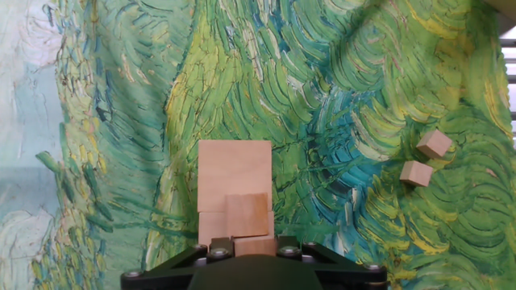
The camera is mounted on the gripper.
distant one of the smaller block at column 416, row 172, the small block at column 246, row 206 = smaller block
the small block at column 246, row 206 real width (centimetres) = 3.0
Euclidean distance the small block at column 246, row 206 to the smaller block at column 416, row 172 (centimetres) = 18.4
